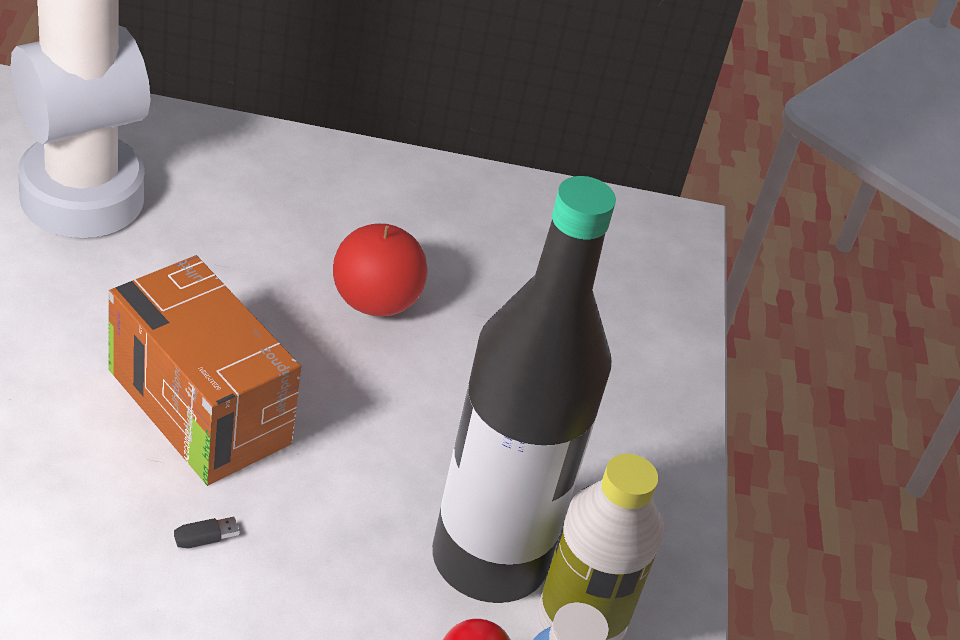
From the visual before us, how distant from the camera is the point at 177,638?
945mm

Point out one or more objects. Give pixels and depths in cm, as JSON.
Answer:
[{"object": "bottle", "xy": [606, 545], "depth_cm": 91.5}]

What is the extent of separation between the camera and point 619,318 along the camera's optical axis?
3.948ft

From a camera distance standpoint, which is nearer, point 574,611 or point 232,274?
point 574,611

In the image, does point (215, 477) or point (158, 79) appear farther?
point (158, 79)

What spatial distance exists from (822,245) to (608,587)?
190.6 centimetres

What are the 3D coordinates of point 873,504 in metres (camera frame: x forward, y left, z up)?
(2.340, -0.573, -0.269)

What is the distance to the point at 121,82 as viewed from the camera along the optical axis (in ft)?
3.633

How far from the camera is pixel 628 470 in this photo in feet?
2.983

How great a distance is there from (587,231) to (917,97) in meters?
1.596

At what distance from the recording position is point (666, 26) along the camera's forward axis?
1.535 meters

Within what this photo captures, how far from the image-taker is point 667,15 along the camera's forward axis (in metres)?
1.527

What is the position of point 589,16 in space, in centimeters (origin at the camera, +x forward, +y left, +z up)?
(153.7, -10.5, 29.0)

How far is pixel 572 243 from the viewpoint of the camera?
824mm

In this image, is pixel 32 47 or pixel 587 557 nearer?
pixel 587 557

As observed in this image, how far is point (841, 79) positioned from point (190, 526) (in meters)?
1.541

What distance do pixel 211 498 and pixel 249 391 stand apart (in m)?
0.081

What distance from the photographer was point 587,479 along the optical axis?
42.69 inches
